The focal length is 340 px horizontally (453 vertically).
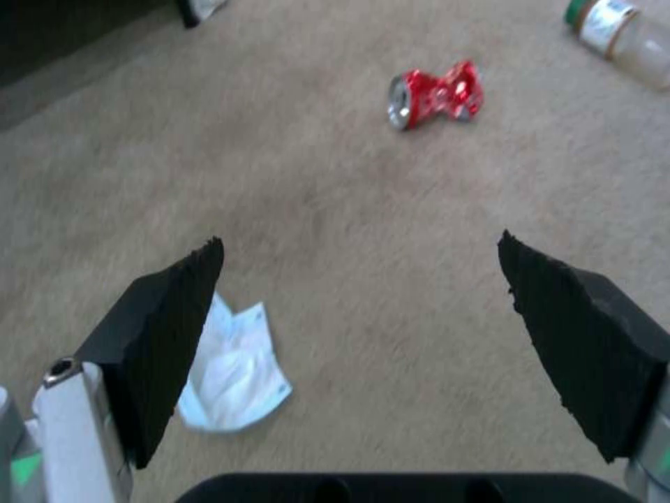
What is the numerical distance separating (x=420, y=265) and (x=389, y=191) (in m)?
0.090

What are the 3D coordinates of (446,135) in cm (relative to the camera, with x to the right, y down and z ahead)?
(15.6, -11.8, 46.5)

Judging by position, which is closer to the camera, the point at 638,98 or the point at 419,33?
the point at 638,98

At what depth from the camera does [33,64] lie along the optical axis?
655 millimetres

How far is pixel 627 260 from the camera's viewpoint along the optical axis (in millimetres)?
354

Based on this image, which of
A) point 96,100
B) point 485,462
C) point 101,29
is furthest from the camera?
point 101,29

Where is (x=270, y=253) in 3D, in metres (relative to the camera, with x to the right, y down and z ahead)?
(-0.073, 0.003, 0.397)

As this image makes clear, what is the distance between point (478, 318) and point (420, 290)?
60 millimetres

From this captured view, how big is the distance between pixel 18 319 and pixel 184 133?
0.268 meters

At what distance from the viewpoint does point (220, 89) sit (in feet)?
1.842

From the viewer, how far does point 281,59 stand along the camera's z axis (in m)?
0.587

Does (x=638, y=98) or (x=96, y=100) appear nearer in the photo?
(x=638, y=98)

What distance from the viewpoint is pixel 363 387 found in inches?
12.49

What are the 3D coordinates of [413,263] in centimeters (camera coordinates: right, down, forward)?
(8.9, 1.1, 37.4)

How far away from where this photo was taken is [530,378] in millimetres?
307

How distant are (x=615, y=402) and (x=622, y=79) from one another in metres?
0.586

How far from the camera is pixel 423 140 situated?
0.465 meters

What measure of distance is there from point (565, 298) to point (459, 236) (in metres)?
0.307

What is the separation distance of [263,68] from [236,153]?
0.532 ft

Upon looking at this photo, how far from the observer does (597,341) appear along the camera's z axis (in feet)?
0.264

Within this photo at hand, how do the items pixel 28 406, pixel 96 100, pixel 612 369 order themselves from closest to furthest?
1. pixel 612 369
2. pixel 28 406
3. pixel 96 100

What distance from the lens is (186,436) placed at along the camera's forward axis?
31.0 centimetres

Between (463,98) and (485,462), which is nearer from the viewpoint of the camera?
(485,462)
